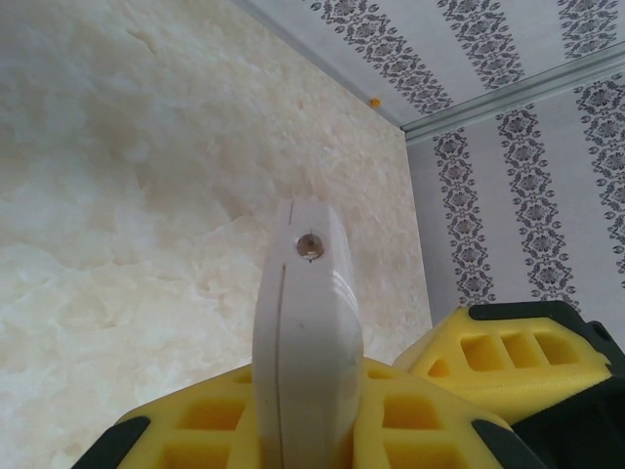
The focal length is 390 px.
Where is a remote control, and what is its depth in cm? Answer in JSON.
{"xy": [309, 322], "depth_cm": 5.6}
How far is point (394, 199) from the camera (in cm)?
70.6
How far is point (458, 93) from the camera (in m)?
0.76
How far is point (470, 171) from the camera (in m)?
0.80
